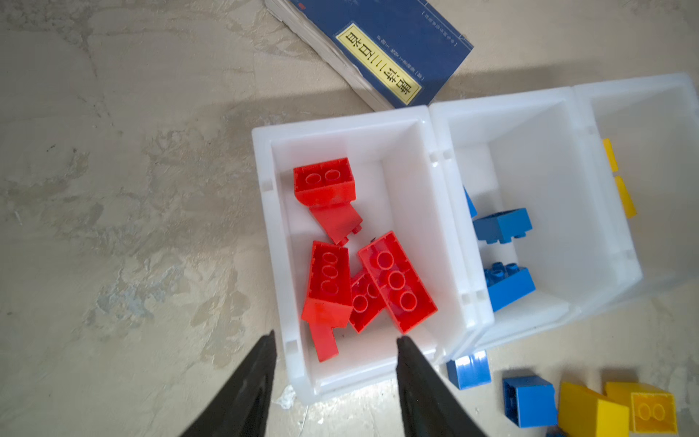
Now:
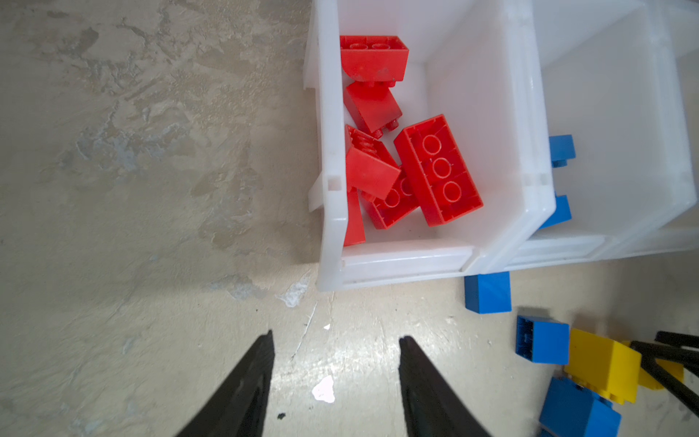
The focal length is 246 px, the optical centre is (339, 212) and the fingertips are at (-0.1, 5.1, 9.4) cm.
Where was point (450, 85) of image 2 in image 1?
[401, 190]
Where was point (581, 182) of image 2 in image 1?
[543, 251]
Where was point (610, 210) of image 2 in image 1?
[570, 280]
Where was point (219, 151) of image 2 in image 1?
[209, 282]
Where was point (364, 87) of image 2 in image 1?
[324, 208]
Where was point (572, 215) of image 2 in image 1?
[536, 286]
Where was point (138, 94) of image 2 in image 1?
[139, 248]
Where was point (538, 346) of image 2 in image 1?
[522, 411]
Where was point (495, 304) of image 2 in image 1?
[474, 379]
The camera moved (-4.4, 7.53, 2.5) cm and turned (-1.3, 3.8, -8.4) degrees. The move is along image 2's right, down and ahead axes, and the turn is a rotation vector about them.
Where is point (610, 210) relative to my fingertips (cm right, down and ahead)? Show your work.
Same point in image 1: (570, 280)
Lens distortion: small
Without the rotation = (570, 280) rotated by (1.3, -3.8, 8.4) degrees = (529, 300)
Parallax in y = 300 - 210 = 90 px
Pixels from centre = 300 - 212 = 88 px
Depth = (focal length * move down - pixels from centre * move ahead) / parallax = (246 * 7.53 - 88 * 2.5) / 90 = (1852.38 - 220) / 90 = 1632.38 / 90 = 18.1 cm
Right of the camera: about 20.1 cm
Down from the camera: about -0.1 cm
Offset = (right, down, depth) - fingertips = (20.1, -0.1, 18.1) - (-0.1, 5.1, 9.4) = (20.2, -5.2, 8.7) cm
Between the fingers? no
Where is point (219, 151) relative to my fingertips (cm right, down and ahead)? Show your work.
Same point in image 1: (209, 282)
Lens distortion: small, but non-square pixels can throw off triangulation
Estimated depth: about 17.8 cm
Right of the camera: about -8.7 cm
Down from the camera: about -4.1 cm
Offset = (right, down, depth) - fingertips = (-8.7, -4.1, 17.8) - (-0.1, 5.1, 9.4) = (-8.6, -9.2, 8.4) cm
Between the fingers? no
